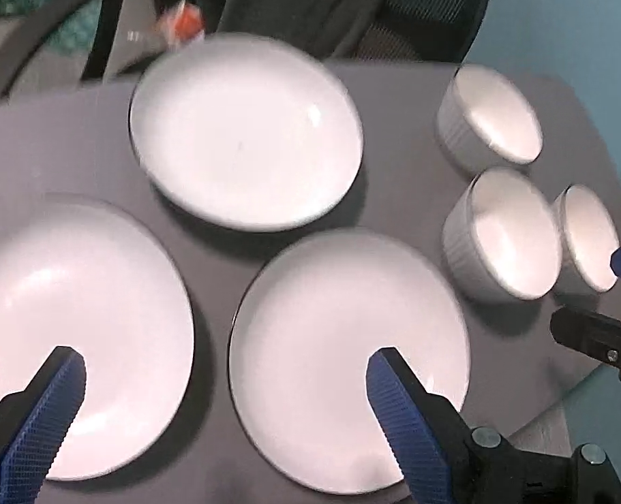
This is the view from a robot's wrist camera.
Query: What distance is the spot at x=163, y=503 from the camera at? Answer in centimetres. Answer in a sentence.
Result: The camera is separated from the spot at x=163, y=503 by 20.9cm.
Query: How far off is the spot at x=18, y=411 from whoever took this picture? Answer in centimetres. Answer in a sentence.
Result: The range from the camera to the spot at x=18, y=411 is 6.9cm.
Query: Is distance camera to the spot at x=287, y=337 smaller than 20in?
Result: Yes.
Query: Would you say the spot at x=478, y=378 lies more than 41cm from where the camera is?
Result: No.
